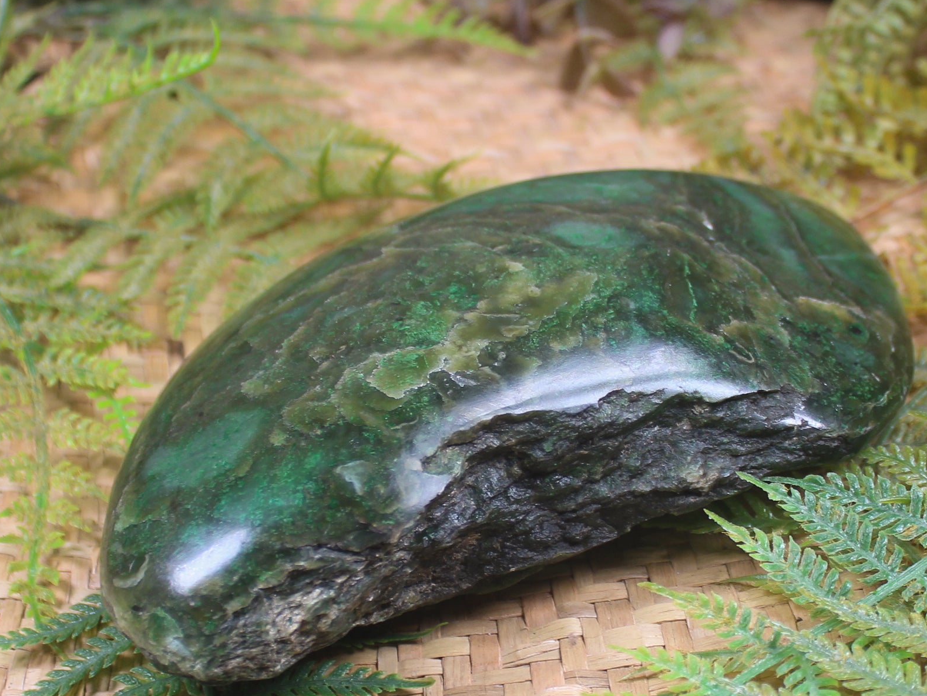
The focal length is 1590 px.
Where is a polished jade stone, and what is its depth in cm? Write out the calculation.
Pixel: (487, 407)
Opposite edges: (102, 561), (872, 259)
Span in pixels = sqrt((872 - 102)^2 + (561 - 259)^2) = 827 px
True span: about 16.5 cm
Depth = focal length * true span / span in pixels = 1590 * 16.5 / 827 = 31.7 cm
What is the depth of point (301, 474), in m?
0.30
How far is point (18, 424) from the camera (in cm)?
33.7
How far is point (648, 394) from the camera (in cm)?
31.2
